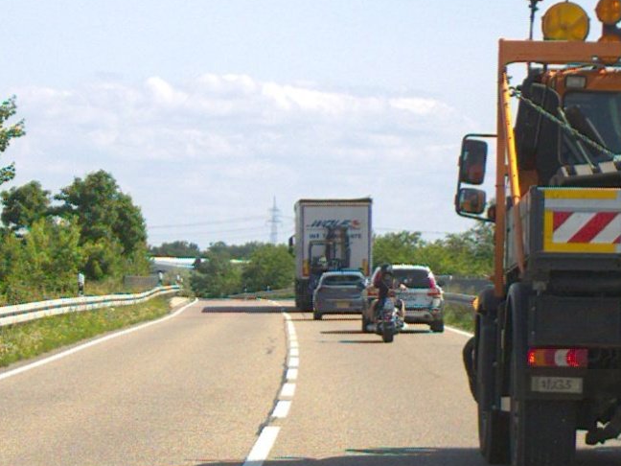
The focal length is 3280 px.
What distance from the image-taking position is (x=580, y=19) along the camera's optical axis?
23453 mm

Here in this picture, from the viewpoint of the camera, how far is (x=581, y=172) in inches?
915

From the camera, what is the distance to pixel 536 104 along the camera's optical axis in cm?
2246

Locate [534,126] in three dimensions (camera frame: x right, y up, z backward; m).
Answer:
(1.52, 0.72, -22.60)

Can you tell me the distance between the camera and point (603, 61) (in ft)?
74.8

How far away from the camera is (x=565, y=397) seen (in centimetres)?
2064

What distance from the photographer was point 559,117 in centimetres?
2325

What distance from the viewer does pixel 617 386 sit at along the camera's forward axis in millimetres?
20838

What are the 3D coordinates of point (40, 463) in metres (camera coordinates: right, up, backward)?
(-1.96, -1.67, -23.80)

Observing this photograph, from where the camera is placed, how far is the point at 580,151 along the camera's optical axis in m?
23.2

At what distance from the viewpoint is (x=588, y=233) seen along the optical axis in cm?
2052
